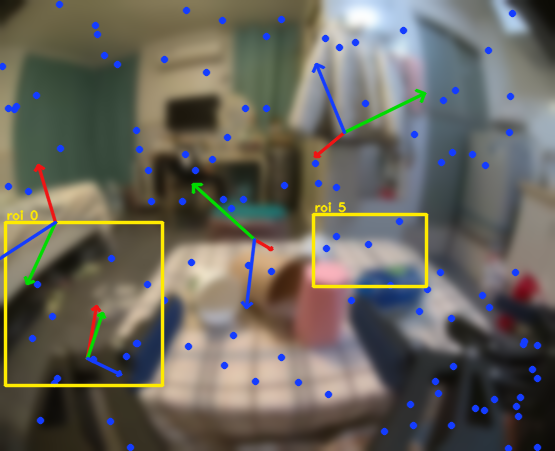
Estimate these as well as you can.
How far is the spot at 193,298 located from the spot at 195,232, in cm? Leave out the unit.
179.9
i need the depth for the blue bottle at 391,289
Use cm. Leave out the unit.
27.3
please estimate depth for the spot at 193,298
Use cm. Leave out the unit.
26.5
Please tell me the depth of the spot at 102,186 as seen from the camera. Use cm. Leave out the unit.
276.8
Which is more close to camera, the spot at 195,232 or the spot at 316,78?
spot at 316,78
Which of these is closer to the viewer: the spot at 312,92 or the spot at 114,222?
spot at 312,92
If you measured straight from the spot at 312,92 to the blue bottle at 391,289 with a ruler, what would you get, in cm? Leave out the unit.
100.1
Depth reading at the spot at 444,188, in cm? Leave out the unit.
139.1
